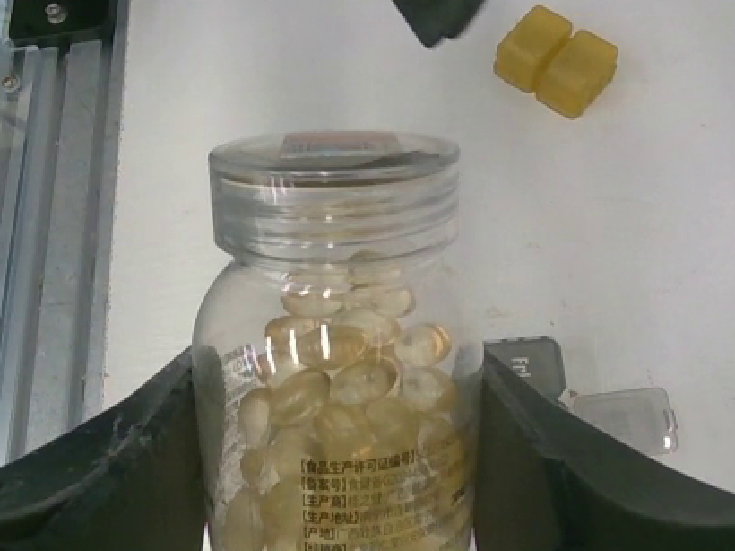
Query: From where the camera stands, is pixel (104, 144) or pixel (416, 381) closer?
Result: pixel (416, 381)
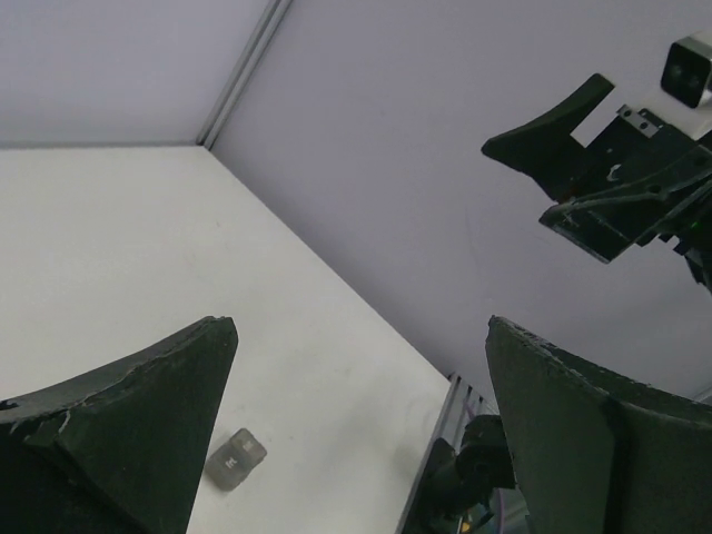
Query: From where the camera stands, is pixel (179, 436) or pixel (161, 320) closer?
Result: pixel (179, 436)
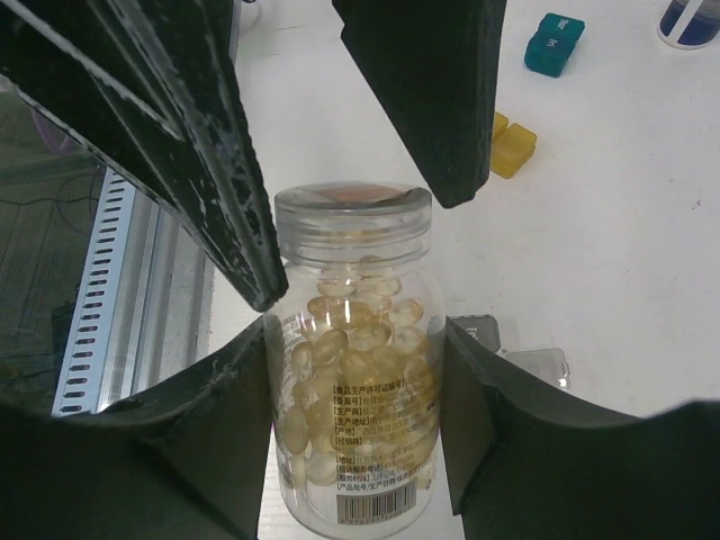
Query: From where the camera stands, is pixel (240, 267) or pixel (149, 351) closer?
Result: pixel (240, 267)
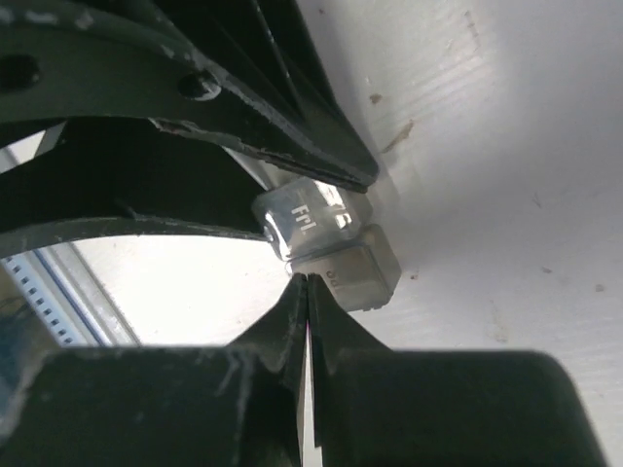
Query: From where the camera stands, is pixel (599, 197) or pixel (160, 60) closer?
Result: pixel (160, 60)
